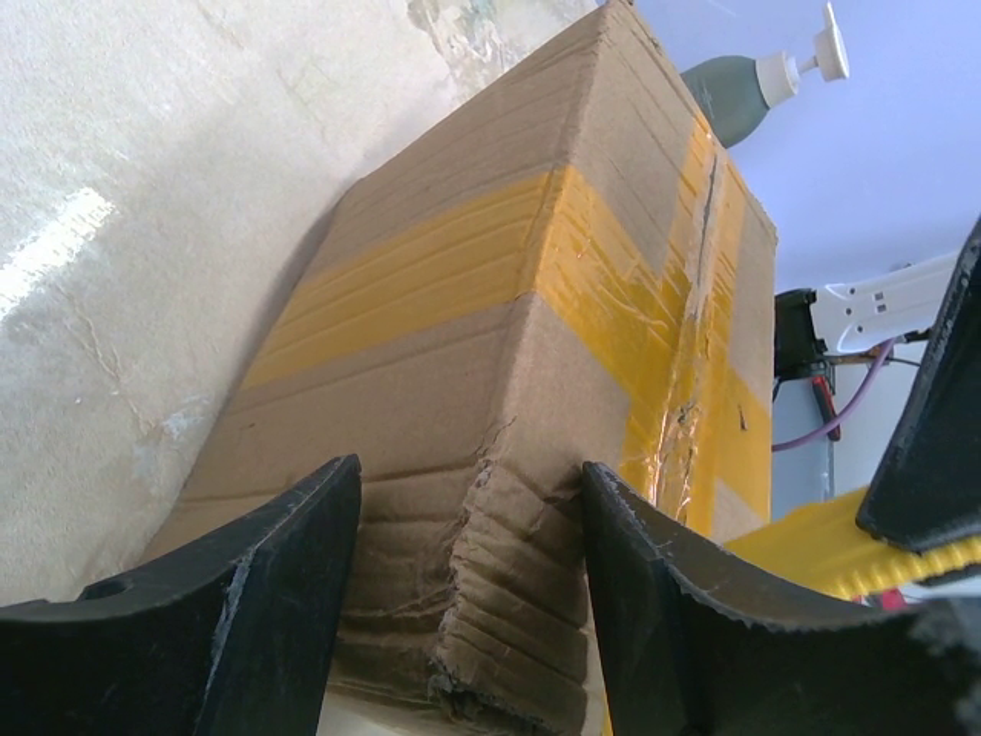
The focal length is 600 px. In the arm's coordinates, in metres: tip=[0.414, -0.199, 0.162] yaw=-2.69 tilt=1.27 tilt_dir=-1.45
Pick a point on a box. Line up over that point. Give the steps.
Box: at (537, 298)
Spot straight below the gripper: (467, 471)
Error right in the picture ≈ 0.000 m
Error up in the picture ≈ 0.040 m
Picture right, in the arm's axes = (cos(yaw), sin(yaw)) = (cos(-2.69), sin(-2.69)) = (-0.900, -0.436)
Picture up, in the arm's axes = (-sin(yaw), cos(yaw)) = (0.436, -0.900)
Move = error right · picture right + error up · picture up = 0.000 · (-0.900, -0.436) + 0.040 · (0.436, -0.900) = (0.017, -0.036) m
New position = tip + move = (0.414, -0.199) + (0.017, -0.036) = (0.431, -0.235) m
Length of the move = √(0.017² + (-0.036)²) = 0.040 m
Lined up before the move (within 0.02 m)? 0.040 ≥ 0.02, so no
